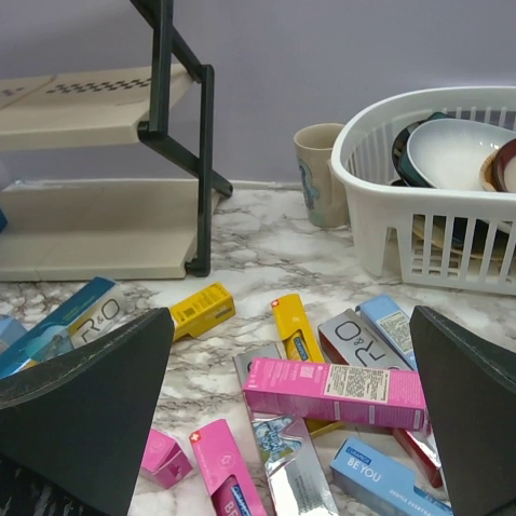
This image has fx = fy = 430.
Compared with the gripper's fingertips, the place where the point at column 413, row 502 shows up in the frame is lower.
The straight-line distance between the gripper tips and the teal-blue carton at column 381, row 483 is 25.6 cm.
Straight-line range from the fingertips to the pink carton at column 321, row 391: 23.9 cm.
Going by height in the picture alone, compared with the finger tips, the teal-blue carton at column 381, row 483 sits lower.
